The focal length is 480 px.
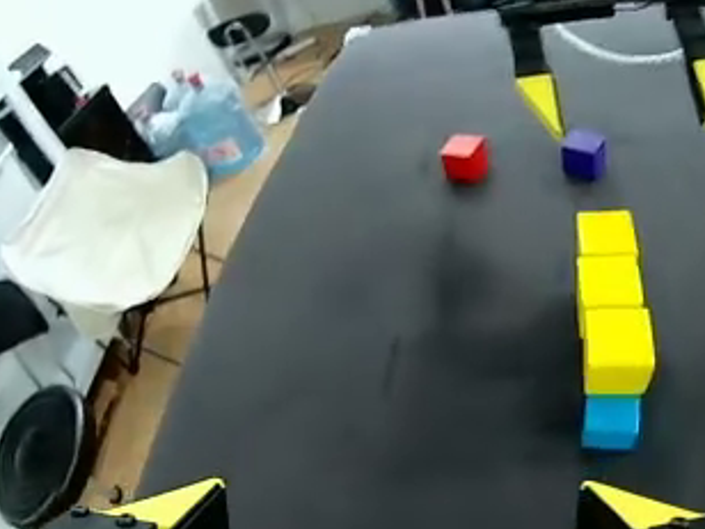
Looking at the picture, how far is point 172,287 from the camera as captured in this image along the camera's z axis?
1.650m

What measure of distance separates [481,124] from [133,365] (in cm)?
142.1

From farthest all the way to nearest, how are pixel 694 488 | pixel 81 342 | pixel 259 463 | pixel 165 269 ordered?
pixel 81 342 → pixel 165 269 → pixel 259 463 → pixel 694 488

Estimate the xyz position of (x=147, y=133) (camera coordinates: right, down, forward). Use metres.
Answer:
(-0.865, -0.559, 1.854)

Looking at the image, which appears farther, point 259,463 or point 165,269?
point 165,269

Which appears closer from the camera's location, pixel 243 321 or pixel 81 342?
pixel 243 321

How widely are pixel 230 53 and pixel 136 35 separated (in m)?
0.539

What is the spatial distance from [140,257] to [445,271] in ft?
3.472

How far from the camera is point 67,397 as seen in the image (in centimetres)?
80.4

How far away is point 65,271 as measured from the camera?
114.3 centimetres

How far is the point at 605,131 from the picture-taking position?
16.23 inches

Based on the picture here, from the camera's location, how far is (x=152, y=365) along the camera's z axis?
151.0 cm

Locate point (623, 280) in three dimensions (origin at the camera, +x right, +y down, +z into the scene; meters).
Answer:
(0.129, 0.005, 0.205)

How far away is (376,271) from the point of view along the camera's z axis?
1.267 ft

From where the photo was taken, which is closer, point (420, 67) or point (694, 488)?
point (694, 488)

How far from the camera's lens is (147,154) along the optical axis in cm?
179.4

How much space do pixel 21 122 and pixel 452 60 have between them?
131.8 cm

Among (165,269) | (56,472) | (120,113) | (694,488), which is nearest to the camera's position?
(694,488)

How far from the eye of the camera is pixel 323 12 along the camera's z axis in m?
3.138

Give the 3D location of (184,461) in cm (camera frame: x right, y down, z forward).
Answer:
(-13.0, 14.5, 32.7)

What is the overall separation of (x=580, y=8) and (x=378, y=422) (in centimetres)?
30.1

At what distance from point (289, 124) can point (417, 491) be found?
226.5 centimetres

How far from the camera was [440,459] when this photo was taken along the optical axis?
0.268 metres
